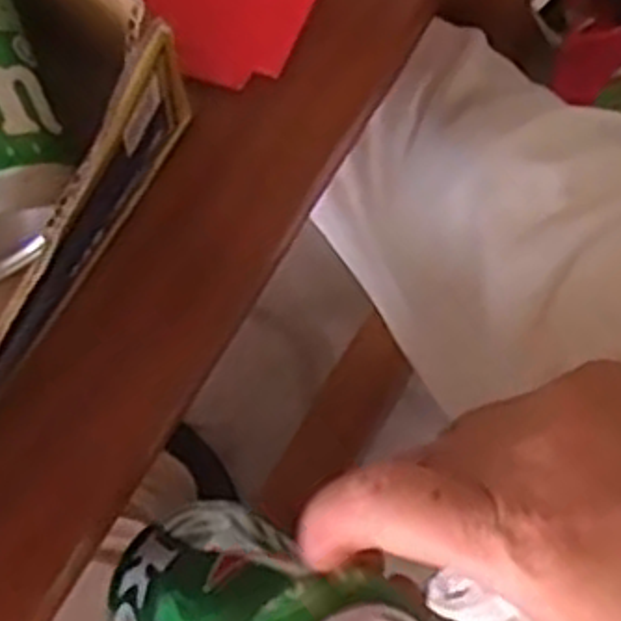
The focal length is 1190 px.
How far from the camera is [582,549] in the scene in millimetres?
268

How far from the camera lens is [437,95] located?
0.453 m

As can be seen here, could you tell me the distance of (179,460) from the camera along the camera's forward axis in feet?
2.622

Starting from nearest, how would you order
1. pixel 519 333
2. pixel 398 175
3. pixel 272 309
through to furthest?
pixel 519 333 → pixel 398 175 → pixel 272 309

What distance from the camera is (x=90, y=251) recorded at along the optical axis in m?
0.346

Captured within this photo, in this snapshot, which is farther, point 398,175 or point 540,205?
point 398,175

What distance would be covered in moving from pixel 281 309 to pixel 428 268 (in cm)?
42.3

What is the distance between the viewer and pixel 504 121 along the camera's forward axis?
42.4 centimetres

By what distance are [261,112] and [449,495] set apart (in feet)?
0.506

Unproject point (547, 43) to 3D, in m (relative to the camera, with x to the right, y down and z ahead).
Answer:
(0.124, -0.140, 0.610)

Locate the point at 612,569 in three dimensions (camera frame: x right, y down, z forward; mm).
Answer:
(69, 59, 268)

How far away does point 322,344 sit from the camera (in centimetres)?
85.1

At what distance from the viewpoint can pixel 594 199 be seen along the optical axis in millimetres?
382

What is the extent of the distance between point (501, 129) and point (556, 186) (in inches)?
1.55

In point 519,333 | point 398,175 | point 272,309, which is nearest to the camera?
point 519,333

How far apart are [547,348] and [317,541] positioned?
0.388ft

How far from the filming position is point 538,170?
0.394m

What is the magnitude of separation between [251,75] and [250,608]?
16.3 cm

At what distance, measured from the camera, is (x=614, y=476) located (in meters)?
0.276

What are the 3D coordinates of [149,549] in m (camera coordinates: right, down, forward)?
(-0.049, 0.074, 0.377)

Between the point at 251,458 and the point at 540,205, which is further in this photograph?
the point at 251,458

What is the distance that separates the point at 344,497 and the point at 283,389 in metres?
0.562

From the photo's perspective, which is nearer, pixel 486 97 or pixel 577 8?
pixel 486 97
